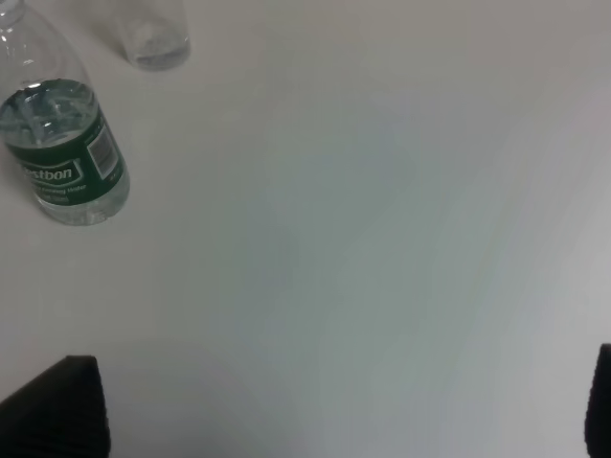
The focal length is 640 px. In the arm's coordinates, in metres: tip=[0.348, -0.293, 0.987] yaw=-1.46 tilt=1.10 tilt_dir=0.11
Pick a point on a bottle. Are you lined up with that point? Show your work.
Bottle: pixel (61, 157)
Going straight down, the gripper lands: below the image
Offset right in the image ≈ -0.151 m
Offset up in the image ≈ 0.226 m
Image right, in the arm's axes = (cos(yaw), sin(yaw)) = (cos(-1.46), sin(-1.46)) = (0.111, -0.994)
Image up, in the arm's axes = (-sin(yaw), cos(yaw)) = (0.994, 0.111)
Move = offset right × image right + offset up × image up = -0.151 × (0.111, -0.994) + 0.226 × (0.994, 0.111) = (0.208, 0.175) m
Target = tip + move = (0.348, -0.293) + (0.208, 0.175) = (0.556, -0.118) m
Length of the move = √(0.208² + 0.175²) = 0.272 m
Lined up (within 0.02 m)? 0.272 ≥ 0.02, so no
